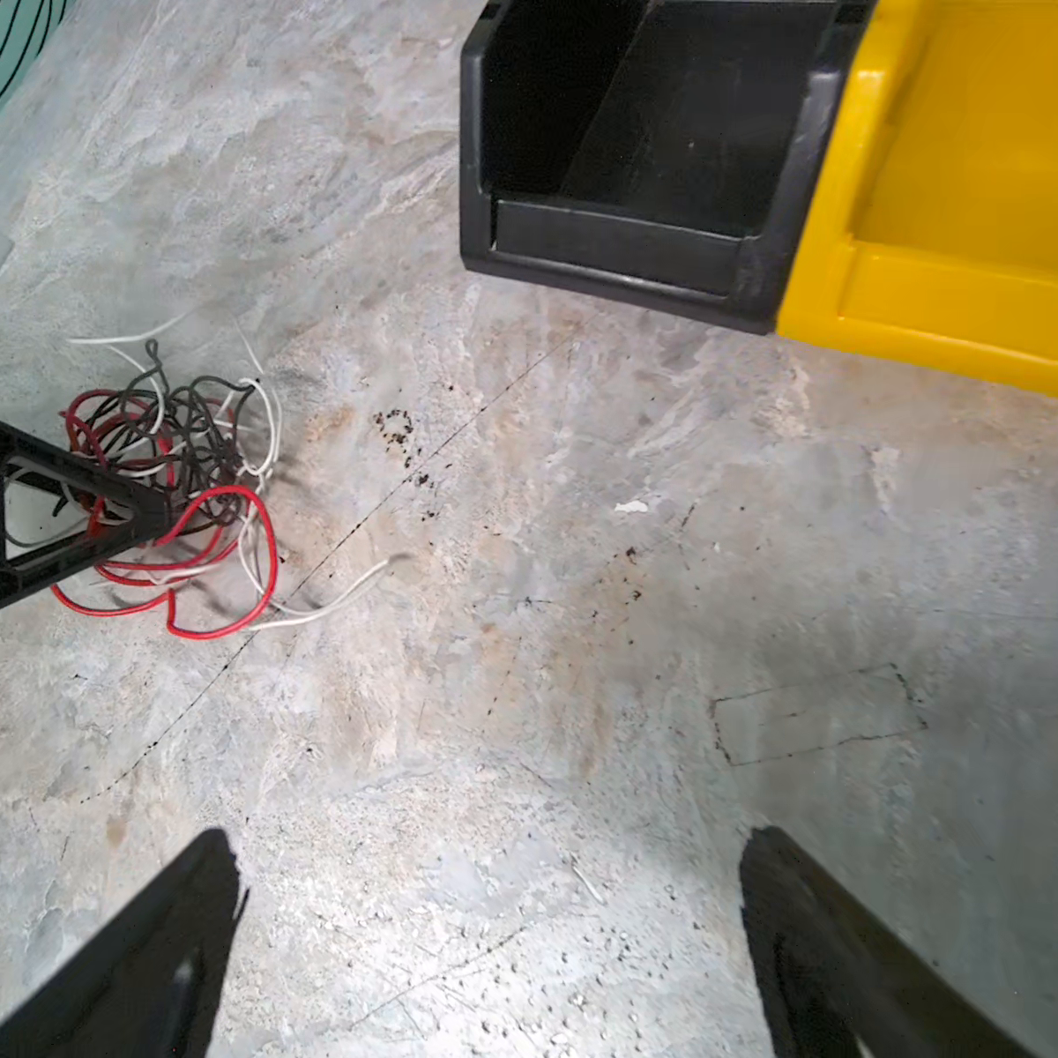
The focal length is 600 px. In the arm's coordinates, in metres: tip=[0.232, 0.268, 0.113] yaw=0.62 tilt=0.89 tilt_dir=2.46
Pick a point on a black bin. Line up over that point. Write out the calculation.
Black bin: at (645, 119)
Spot straight below the gripper: (582, 815)
Offset right in the image ~ 0.048 m
Offset up in the image ~ 0.265 m
Image right, in the arm's axes = (cos(yaw), sin(yaw)) = (cos(0.62), sin(0.62)) = (0.814, 0.581)
Image up, in the arm's axes = (-sin(yaw), cos(yaw)) = (-0.581, 0.814)
Move = offset right * image right + offset up * image up = 0.048 * (0.814, 0.581) + 0.265 * (-0.581, 0.814) = (-0.115, 0.244) m
Goal = tip + move = (0.232, 0.268) + (-0.115, 0.244) = (0.117, 0.512) m
Distance to move = sqrt((-0.115)**2 + 0.244**2) = 0.270 m
Already lined up (within 0.02 m)? 0.270 >= 0.02, so no
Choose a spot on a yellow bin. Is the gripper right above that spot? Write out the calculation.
Yellow bin: at (1056, 233)
Spot straight below the gripper: (582, 815)
Offset right in the image ~ 0.170 m
Offset up in the image ~ 0.167 m
Image right, in the arm's axes = (cos(yaw), sin(yaw)) = (cos(0.62), sin(0.62)) = (0.814, 0.581)
Image up, in the arm's axes = (-sin(yaw), cos(yaw)) = (-0.581, 0.814)
Move = offset right * image right + offset up * image up = 0.170 * (0.814, 0.581) + 0.167 * (-0.581, 0.814) = (0.041, 0.235) m
Goal = tip + move = (0.232, 0.268) + (0.041, 0.235) = (0.273, 0.503) m
Distance to move = sqrt(0.041**2 + 0.235**2) = 0.239 m
Lined up (within 0.02 m)? 0.239 >= 0.02, so no
